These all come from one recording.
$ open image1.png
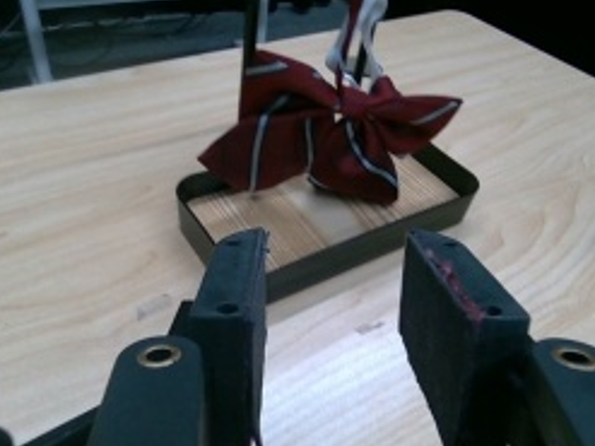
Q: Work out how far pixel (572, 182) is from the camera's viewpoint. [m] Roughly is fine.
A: 0.45 metres.
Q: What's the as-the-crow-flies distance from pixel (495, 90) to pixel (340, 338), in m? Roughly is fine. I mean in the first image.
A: 0.38 metres.
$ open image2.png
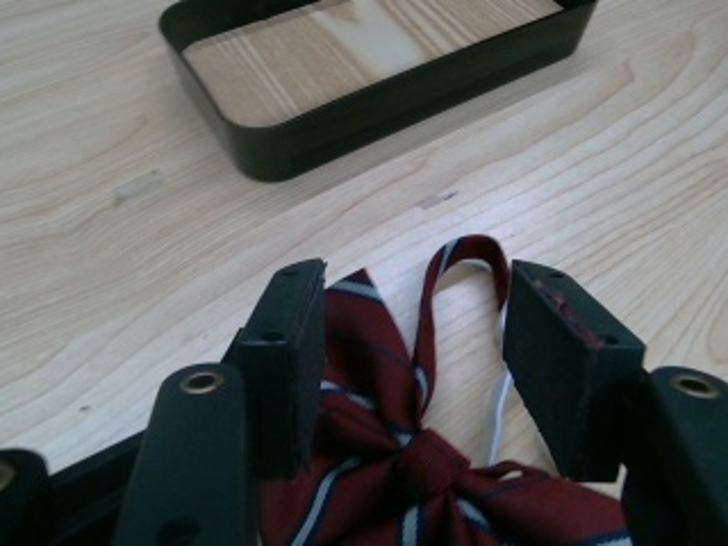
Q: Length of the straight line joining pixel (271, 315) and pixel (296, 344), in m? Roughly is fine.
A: 0.01 metres.
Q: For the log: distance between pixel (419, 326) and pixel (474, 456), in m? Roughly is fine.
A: 0.05 metres.
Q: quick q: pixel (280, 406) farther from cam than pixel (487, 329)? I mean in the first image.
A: Yes.
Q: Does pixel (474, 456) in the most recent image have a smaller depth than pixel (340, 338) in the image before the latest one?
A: Yes.
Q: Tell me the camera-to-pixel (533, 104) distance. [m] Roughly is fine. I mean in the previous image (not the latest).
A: 0.54 metres.
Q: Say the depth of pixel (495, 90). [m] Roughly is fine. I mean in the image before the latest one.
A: 0.56 metres.
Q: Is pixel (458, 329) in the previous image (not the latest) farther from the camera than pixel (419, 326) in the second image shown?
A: No.
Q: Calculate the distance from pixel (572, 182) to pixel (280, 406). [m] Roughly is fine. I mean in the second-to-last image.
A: 0.33 metres.
